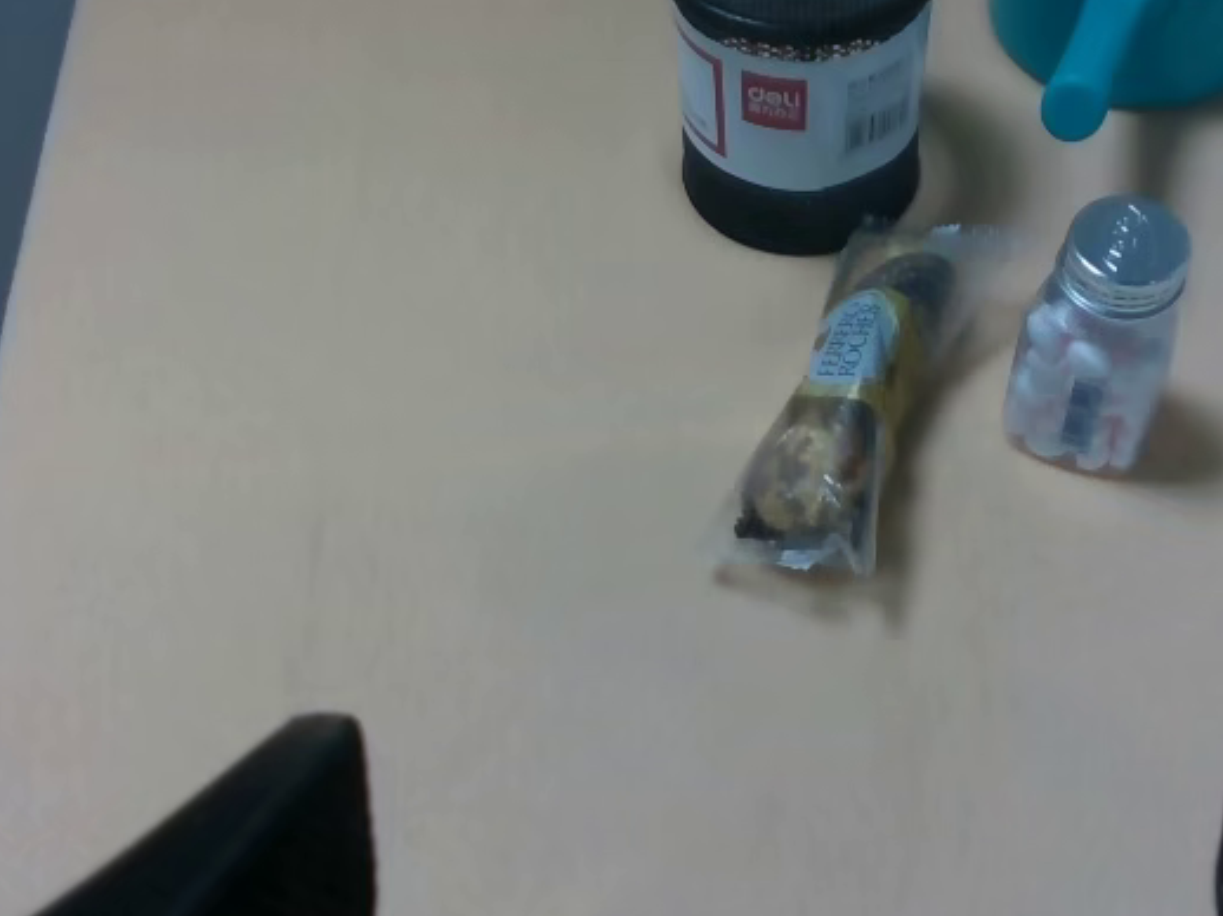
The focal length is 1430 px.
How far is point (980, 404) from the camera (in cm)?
44.7
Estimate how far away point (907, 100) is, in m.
0.438
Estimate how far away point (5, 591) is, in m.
0.417
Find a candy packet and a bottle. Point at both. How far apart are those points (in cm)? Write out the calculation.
Candy packet: at (905, 296), depth ≈ 41.9 cm
Bottle: at (1099, 326), depth ≈ 37.4 cm
Gap across the image ≈ 4.7 cm
Depth gap = 41.9 − 37.4 = 4.5 cm
Straight-line distance = √(gap across the image² + depth gap²) = √(4.7² + 4.5²) = 6.5 cm
